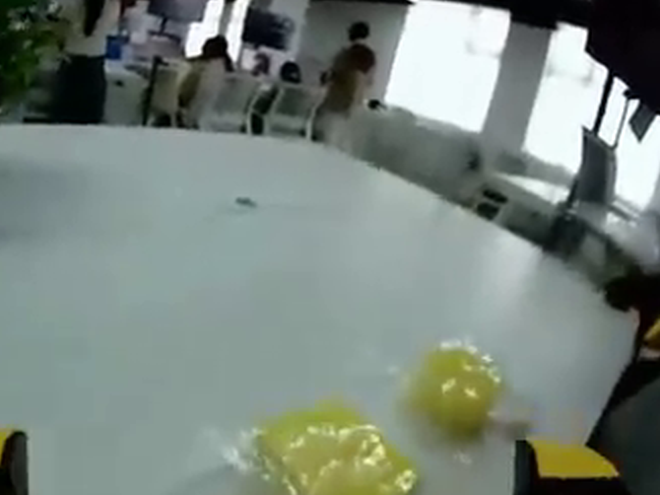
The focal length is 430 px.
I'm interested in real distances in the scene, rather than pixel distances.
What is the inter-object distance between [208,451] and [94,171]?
58.4 centimetres

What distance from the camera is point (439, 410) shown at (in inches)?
12.34

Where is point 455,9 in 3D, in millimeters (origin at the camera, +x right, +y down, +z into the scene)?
(1718, -3024, 4778)

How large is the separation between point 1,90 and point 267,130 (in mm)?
3054

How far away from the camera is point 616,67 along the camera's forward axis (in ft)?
2.81

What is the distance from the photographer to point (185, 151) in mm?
918

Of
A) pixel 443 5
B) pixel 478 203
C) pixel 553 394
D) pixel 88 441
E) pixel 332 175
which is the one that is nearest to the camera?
pixel 88 441

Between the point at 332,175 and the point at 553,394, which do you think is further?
the point at 332,175

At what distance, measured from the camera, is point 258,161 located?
3.313 feet

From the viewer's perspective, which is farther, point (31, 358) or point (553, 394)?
point (553, 394)

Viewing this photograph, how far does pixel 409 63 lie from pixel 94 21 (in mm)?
4211

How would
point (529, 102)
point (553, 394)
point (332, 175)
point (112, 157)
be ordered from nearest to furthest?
point (553, 394) → point (112, 157) → point (332, 175) → point (529, 102)

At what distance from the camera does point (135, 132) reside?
38.27 inches

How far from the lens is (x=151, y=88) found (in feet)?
10.58

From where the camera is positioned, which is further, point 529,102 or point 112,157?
point 529,102

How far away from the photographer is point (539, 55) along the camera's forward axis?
420.9cm

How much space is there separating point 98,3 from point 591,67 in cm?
469.9

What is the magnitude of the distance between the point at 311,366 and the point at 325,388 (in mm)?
27

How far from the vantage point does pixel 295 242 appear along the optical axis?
606 millimetres

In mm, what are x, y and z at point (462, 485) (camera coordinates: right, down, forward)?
(103, 175, 274)

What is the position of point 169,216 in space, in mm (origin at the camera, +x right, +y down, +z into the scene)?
(-222, -43, 569)

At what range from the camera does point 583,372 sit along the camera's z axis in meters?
0.48

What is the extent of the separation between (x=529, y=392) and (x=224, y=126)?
9.324ft
